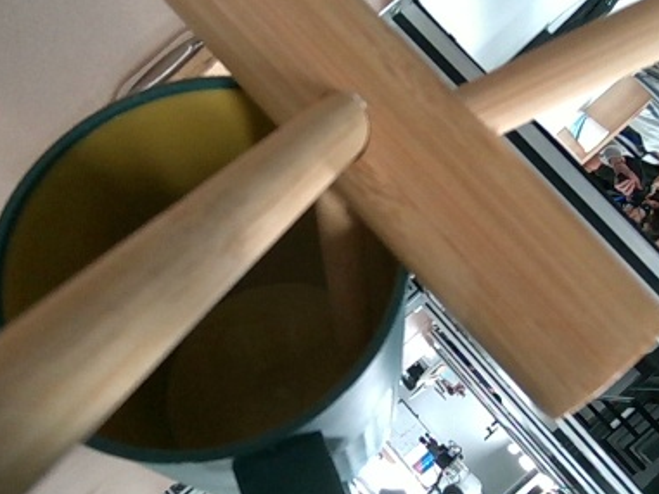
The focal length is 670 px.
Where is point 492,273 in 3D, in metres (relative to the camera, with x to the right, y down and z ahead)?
(0.023, 0.004, 0.093)

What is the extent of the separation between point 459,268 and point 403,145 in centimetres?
2.0

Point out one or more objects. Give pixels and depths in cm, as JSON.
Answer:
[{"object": "slanted peg", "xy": [135, 351], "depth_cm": 6.3}]

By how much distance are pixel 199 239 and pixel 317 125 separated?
28mm

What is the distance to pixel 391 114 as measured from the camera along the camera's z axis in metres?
0.099

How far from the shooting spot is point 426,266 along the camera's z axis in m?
0.099

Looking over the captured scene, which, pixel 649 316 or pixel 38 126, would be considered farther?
pixel 38 126

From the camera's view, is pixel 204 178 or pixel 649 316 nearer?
pixel 649 316

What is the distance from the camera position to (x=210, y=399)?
0.184m

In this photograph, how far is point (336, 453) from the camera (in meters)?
0.132

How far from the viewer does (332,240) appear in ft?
0.387

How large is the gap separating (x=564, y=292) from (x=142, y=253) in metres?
0.056

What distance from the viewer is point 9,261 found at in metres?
0.127

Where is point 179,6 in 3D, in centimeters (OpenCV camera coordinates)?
(-2.5, -4.0, 11.8)

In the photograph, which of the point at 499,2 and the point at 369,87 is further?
the point at 499,2

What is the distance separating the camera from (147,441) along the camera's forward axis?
151 mm

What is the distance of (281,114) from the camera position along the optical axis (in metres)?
0.108

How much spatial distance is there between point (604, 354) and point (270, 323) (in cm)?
12.0
